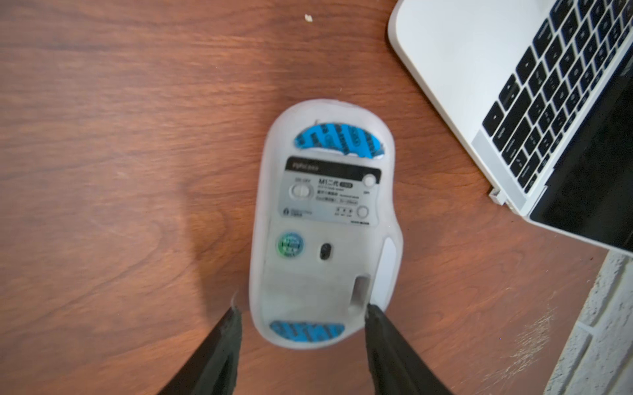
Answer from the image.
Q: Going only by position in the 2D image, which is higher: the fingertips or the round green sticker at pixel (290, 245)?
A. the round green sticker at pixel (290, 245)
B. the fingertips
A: A.
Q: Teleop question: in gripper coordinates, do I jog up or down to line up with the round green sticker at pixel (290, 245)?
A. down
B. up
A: B.
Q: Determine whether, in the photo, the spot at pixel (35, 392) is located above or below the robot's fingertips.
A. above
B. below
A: B.
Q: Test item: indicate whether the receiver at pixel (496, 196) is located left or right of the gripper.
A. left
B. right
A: B.
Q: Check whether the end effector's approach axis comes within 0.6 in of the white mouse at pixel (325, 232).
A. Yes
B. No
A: B.
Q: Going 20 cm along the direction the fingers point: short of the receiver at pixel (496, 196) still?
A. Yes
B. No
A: B.
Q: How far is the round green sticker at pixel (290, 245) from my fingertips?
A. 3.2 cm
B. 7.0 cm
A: A.
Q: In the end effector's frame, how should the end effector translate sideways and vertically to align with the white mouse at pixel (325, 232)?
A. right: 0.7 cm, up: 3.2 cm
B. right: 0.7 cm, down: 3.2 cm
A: A.
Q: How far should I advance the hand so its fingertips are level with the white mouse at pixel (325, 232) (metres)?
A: 0.015 m.
